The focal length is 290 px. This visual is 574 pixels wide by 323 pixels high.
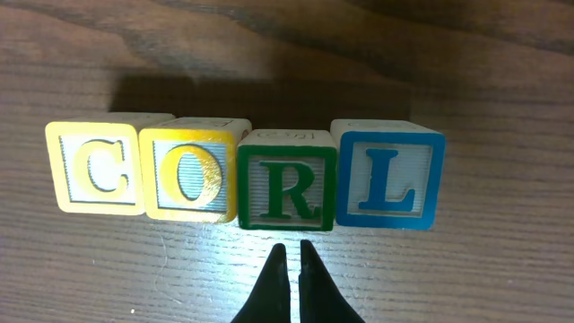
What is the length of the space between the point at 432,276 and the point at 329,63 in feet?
0.331

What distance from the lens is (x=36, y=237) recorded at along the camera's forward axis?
13.4cm

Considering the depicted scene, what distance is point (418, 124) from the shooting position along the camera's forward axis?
0.364 feet

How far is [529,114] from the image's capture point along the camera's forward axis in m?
0.107

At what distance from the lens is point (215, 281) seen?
134mm

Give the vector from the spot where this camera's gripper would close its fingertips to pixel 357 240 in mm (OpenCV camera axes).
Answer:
(31, 0, 29)

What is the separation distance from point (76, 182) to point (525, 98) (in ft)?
0.520

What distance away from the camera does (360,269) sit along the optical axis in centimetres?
12.7

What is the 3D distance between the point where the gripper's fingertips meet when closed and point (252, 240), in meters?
0.035

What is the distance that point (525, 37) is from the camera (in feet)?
0.333

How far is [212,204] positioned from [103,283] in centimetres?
9.1

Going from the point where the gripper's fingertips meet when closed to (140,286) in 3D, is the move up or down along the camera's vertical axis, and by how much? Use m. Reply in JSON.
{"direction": "down", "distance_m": 0.025}

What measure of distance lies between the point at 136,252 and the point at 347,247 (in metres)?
0.095

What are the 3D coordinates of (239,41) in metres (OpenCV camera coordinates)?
(-0.017, -0.044, 0.108)

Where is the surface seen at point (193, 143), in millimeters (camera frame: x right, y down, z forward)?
(-27, -5, 87)

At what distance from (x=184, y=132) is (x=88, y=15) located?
6.8 centimetres

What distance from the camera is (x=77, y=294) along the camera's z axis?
0.140 meters

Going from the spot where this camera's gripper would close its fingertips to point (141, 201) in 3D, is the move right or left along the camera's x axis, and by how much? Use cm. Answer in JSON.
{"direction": "left", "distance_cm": 4.5}

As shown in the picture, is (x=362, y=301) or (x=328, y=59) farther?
(x=362, y=301)

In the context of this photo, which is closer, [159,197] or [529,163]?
[159,197]

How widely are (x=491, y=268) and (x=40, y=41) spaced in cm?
20.6

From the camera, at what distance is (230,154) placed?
8.7cm

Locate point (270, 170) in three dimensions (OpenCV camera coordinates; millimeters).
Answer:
(-4, 3, 87)

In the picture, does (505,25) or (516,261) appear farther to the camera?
(516,261)

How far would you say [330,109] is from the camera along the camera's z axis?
0.366ft
